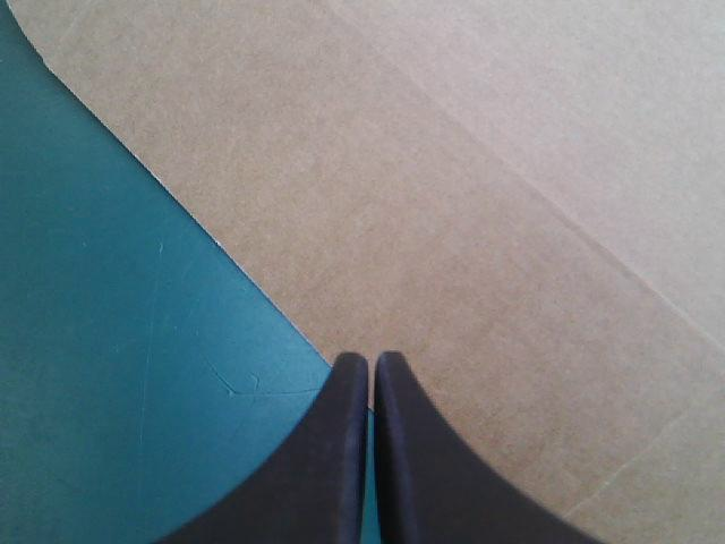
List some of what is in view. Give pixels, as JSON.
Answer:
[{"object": "brown board", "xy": [477, 205]}]

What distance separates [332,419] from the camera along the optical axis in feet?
0.29

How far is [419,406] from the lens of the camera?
94 mm

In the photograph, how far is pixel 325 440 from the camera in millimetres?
83

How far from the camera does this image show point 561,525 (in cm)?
6.3

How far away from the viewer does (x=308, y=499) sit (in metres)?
0.07

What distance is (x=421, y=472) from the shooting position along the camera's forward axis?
0.07 meters

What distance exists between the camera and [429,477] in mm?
74

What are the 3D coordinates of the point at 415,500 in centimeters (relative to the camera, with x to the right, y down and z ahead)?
(0.7, 3.1, 6.8)

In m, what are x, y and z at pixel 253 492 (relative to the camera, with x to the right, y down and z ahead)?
(-0.013, 0.031, 0.070)

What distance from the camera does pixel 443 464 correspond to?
77mm
